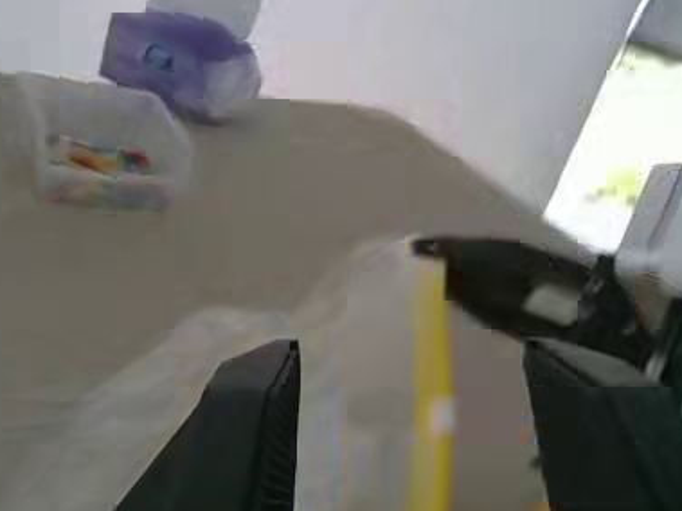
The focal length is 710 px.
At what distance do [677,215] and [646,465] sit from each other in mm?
147

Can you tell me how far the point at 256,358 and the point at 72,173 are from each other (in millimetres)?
501

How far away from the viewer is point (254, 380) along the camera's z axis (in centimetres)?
8.3

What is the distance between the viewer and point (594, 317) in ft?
0.729

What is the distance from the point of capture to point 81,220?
1.668ft

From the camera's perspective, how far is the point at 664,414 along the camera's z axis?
0.073 metres

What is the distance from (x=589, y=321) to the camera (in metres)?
0.224

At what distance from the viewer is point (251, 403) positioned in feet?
0.253

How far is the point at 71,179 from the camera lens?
0.545 m

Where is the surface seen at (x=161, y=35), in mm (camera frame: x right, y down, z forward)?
(-191, -234, 790)

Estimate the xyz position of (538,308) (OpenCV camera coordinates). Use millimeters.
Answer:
(66, 18, 239)

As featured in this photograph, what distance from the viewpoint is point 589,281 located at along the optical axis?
0.760 feet

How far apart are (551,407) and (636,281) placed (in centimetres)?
12.6

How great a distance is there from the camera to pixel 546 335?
0.240 m

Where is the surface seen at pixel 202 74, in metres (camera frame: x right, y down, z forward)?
(-0.150, -0.196, 0.807)
